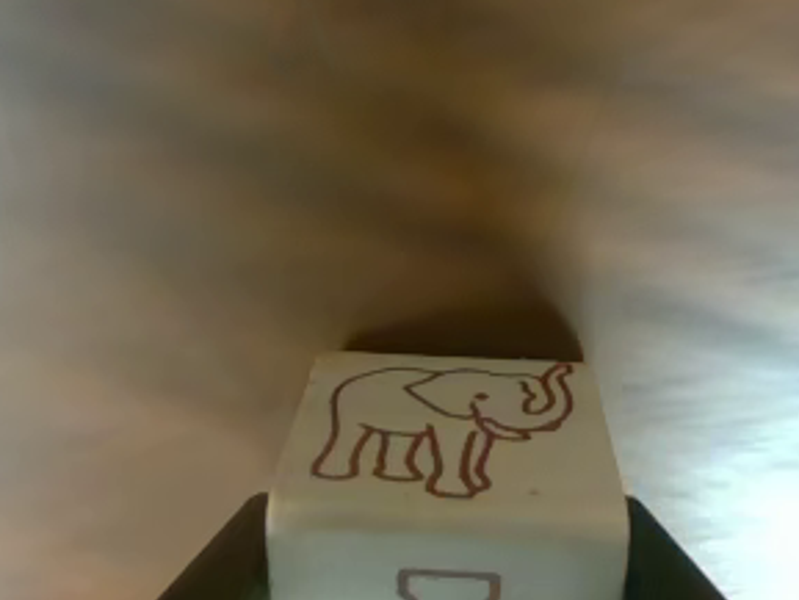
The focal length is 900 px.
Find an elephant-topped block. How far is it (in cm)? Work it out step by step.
Location: (449, 518)
Edge pixels: (269, 535), (626, 535)
Span in the image = 626 − 269 = 357 px
Real span ≈ 3.0 cm
Distance from the camera = focal length × real span / span in the image = 900 × 3.0 / 357 = 7.6 cm
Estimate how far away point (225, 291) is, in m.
0.102
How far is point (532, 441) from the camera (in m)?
0.086
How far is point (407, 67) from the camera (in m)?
0.091
